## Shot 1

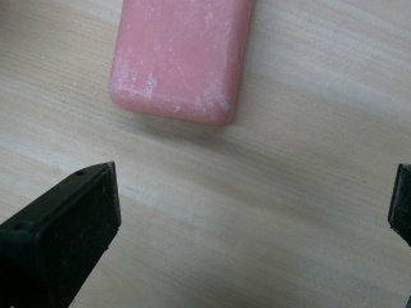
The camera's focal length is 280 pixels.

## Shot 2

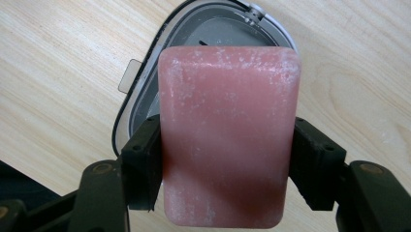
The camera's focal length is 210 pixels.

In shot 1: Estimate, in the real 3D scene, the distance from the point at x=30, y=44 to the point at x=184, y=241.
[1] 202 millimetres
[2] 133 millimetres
[2] 133 millimetres
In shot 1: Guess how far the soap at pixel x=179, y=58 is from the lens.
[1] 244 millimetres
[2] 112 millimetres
[2] 112 millimetres
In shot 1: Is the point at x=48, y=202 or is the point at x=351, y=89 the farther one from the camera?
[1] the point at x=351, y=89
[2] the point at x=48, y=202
[1] the point at x=351, y=89
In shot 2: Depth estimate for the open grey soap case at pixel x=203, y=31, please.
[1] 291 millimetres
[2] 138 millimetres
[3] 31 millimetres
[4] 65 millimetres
[2] 138 millimetres
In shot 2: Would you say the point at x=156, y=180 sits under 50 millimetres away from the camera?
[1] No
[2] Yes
[1] No
